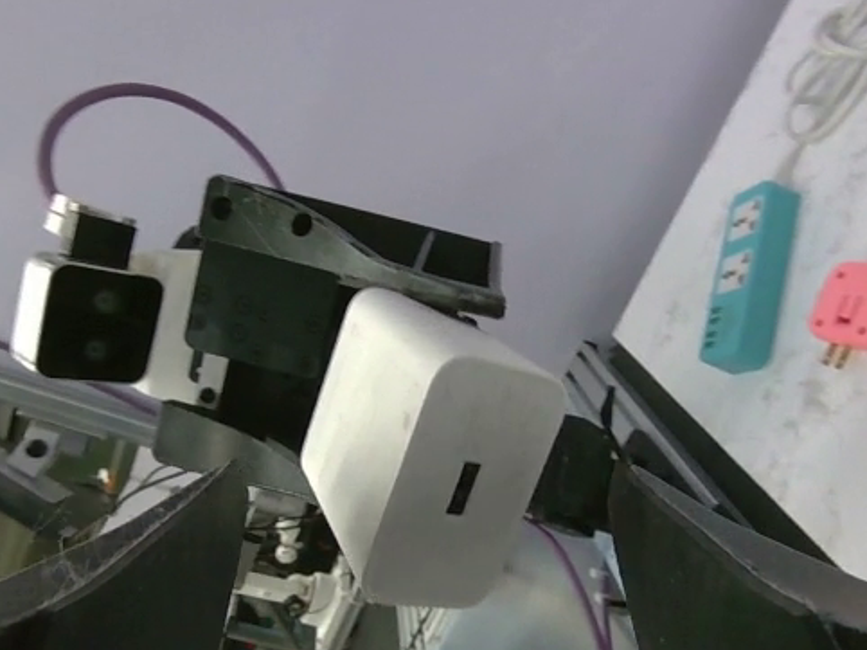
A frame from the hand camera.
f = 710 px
### What's the distance from my viewpoint to the pink adapter seen at 864,305?
A. 0.460 m
B. 0.236 m
A

### How far sideways must you move the gripper to be aligned with the pink adapter seen at 864,305?
A. right by 0.286 m
B. left by 0.286 m
A

